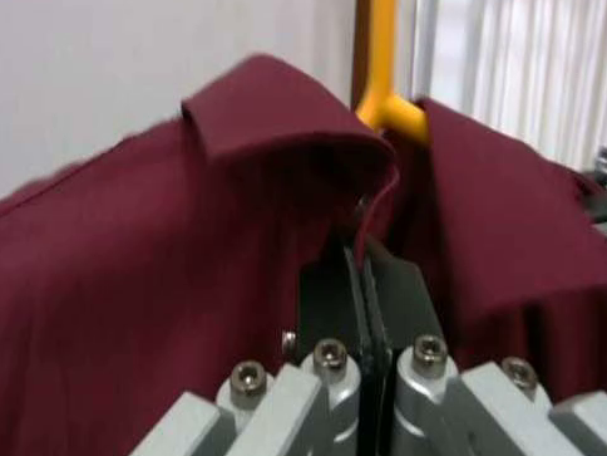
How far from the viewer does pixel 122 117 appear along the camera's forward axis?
55.2 centimetres

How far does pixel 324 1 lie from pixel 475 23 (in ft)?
1.288

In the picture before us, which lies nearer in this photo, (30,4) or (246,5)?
(30,4)

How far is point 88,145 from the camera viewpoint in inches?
20.67

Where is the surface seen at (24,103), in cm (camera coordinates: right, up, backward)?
(-32.0, 10.6, -47.5)

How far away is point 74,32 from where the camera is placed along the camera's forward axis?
509 millimetres

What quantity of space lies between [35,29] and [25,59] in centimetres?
2.9

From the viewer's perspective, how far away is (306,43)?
77.4 cm

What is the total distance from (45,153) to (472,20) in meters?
0.882

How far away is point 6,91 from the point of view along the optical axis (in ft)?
1.522

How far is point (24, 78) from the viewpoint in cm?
47.5

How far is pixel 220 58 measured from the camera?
2.139ft

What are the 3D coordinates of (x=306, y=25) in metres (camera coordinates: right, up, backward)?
(0.006, 0.280, -0.772)

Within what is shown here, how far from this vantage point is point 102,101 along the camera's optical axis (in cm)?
53.3

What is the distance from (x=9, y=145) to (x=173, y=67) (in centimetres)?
22.2
